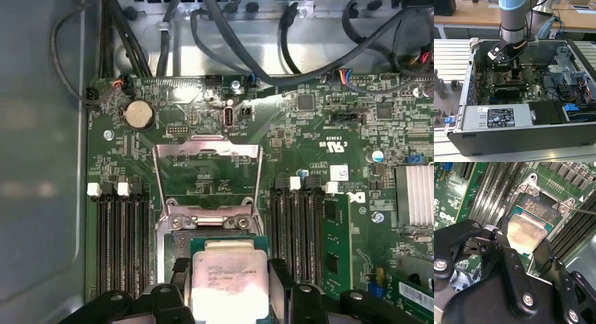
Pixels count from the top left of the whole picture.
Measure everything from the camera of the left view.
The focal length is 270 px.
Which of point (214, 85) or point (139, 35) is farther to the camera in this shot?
point (139, 35)

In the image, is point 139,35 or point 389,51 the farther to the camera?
point 139,35

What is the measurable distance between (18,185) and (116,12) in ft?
0.501

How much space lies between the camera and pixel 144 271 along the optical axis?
0.190 m

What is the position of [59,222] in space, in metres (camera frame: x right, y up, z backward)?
(-0.098, -0.036, -0.168)

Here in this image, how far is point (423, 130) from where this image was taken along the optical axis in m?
0.196

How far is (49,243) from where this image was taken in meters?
0.158

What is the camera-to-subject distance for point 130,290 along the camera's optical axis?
189 millimetres

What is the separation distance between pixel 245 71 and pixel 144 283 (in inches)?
6.96

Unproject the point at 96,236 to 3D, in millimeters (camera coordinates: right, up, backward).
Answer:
(-85, -51, -192)

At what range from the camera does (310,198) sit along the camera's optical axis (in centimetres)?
18.8

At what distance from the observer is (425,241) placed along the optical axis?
0.617ft

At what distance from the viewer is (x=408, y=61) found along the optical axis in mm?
201

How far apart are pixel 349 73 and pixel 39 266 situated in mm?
227

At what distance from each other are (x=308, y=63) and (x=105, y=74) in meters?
0.163

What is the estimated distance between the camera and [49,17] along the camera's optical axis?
16.0 cm

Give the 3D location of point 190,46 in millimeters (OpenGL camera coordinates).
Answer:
(-20, 97, -218)

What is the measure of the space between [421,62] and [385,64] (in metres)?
0.024

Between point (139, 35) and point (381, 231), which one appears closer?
point (381, 231)

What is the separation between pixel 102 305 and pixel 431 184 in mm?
211

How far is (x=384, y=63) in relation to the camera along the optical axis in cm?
21.2
